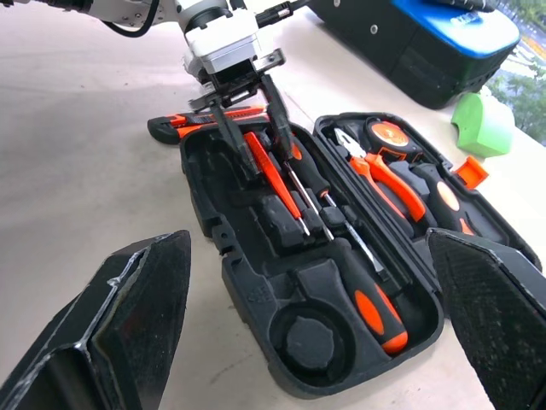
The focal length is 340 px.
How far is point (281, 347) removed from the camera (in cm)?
21.7

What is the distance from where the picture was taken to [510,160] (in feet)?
1.544

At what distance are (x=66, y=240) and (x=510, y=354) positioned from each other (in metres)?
0.259

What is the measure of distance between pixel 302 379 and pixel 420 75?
0.455 meters

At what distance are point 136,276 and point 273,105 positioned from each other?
243 millimetres

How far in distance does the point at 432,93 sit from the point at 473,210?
0.743 ft

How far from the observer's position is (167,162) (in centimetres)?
30.8

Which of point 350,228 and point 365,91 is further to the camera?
point 365,91

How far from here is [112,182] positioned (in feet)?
0.919

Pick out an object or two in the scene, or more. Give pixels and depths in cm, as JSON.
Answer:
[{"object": "slim orange screwdriver", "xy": [270, 176], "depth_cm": 30.1}]

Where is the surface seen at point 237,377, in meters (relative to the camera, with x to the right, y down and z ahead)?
(-0.020, 0.106, 0.209)

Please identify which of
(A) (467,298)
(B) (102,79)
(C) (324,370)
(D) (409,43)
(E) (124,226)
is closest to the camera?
(A) (467,298)

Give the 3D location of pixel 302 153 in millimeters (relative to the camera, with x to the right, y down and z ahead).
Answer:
(32, -52, 331)

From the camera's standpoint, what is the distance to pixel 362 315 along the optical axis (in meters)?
0.237

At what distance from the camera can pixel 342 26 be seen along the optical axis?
559mm

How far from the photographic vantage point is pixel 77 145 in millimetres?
296

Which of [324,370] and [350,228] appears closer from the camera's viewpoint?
[324,370]

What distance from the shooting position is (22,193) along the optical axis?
0.254 meters
